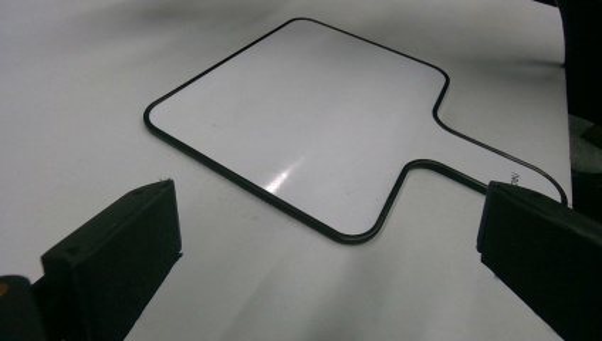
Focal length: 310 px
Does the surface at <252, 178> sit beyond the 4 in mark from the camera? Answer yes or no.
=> yes
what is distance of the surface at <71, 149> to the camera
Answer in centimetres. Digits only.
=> 17.7
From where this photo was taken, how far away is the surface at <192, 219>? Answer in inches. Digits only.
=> 6.2
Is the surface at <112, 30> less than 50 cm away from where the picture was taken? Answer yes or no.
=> yes
